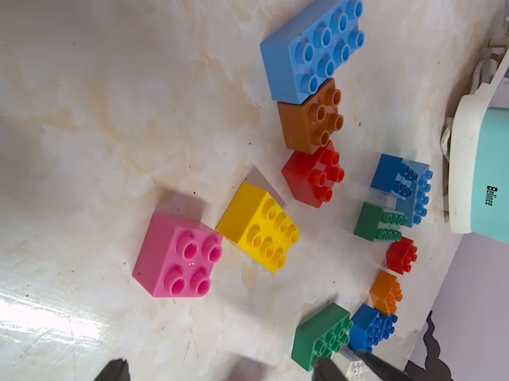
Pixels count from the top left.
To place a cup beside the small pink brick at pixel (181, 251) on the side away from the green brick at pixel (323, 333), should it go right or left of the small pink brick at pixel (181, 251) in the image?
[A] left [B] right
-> [A] left
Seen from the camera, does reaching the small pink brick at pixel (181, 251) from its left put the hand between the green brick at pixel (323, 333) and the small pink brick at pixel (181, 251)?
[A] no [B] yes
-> [A] no
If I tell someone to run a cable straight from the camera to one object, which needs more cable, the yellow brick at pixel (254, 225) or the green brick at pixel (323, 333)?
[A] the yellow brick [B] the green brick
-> [B] the green brick
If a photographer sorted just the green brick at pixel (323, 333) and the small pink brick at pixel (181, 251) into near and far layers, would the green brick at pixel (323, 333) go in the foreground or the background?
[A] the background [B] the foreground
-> [A] the background
